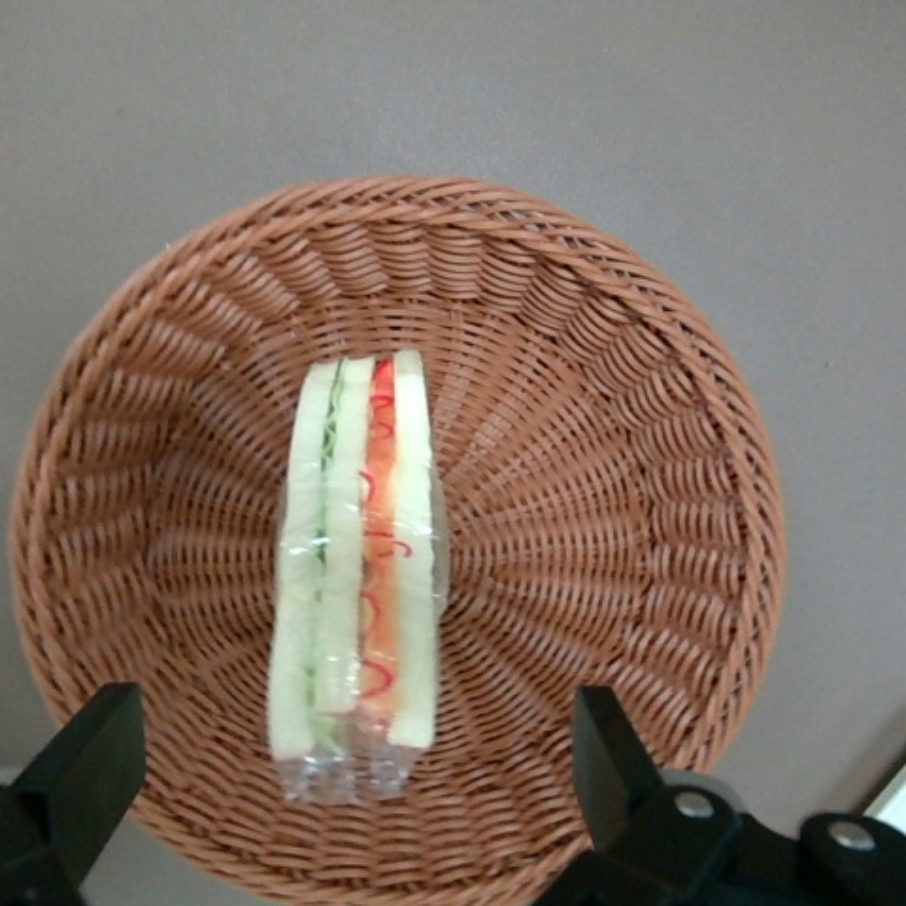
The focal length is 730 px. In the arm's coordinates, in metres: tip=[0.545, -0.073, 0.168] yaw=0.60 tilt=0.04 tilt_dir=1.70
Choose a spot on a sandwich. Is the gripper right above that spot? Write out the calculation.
Sandwich: pixel (357, 576)
Going straight down, the gripper lands at: (373, 609)
Error right in the picture: about -0.005 m
Error up in the picture: about 0.008 m
Picture right, in the arm's axes = (cos(yaw), sin(yaw)) = (cos(0.60), sin(0.60)) = (0.825, 0.565)
Picture up, in the arm's axes = (-sin(yaw), cos(yaw)) = (-0.565, 0.825)
Move = error right * picture right + error up * picture up = -0.005 * (0.825, 0.565) + 0.008 * (-0.565, 0.825) = (-0.009, 0.004) m
Goal = tip + move = (0.545, -0.073) + (-0.009, 0.004) = (0.536, -0.069) m
Length of the move = sqrt((-0.009)^2 + 0.004^2) = 0.010 m
Lined up (within 0.02 m)? 0.010 < 0.02, so yes
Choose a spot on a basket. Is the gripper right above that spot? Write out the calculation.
Basket: pixel (603, 435)
Going straight down, the gripper lands at: (373, 609)
Error right in the picture: about 0.095 m
Error up in the picture: about 0.044 m
Picture right, in the arm's axes = (cos(yaw), sin(yaw)) = (cos(0.60), sin(0.60)) = (0.825, 0.565)
Picture up, in the arm's axes = (-sin(yaw), cos(yaw)) = (-0.565, 0.825)
Move = error right * picture right + error up * picture up = 0.095 * (0.825, 0.565) + 0.044 * (-0.565, 0.825) = (0.054, 0.090) m
Goal = tip + move = (0.545, -0.073) + (0.054, 0.090) = (0.599, 0.017) m
Length of the move = sqrt(0.054^2 + 0.090^2) = 0.105 m
Lined up (within 0.02 m)? 0.105 >= 0.02, so no
